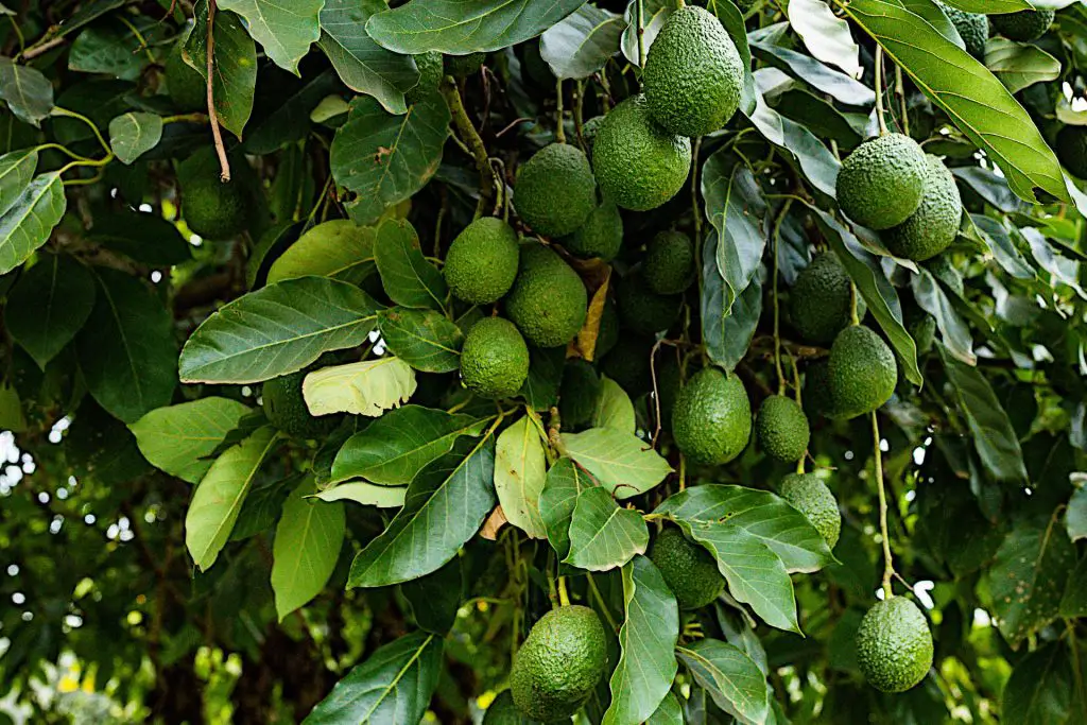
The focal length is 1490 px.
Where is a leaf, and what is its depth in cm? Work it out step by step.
Pixel: (277, 331)
Edge pixels: (182, 362), (373, 301)
Size in the image = sqrt((373 - 182)^2 + (362 - 301)^2) = 201 px
Actual size: about 15.8 cm
Depth = focal length * actual size / size in the image = 1490 * 15.8 / 201 = 117.1 cm
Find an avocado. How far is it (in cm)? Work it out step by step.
Pixel: (638, 157)
Edge pixels: (616, 106), (660, 205)
Size in the image = sqrt((660 - 616)^2 + (205 - 106)^2) = 108 px
Actual size: about 7.8 cm
Depth = focal length * actual size / size in the image = 1490 * 7.8 / 108 = 107.6 cm
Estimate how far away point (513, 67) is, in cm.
144.9
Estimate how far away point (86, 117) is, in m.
1.442
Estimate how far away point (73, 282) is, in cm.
141.8
